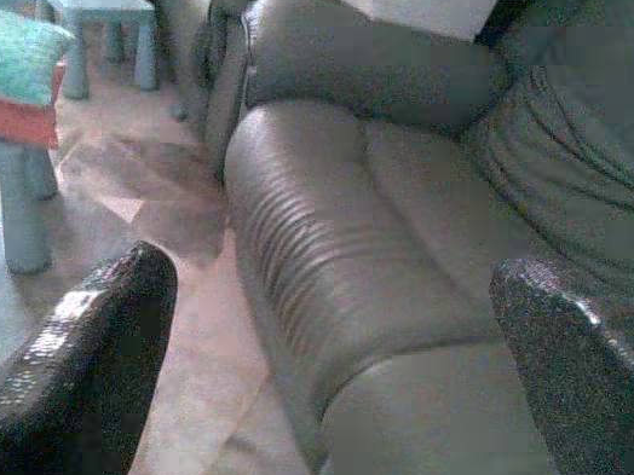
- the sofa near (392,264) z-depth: 0.663 m
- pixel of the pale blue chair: (11,197)
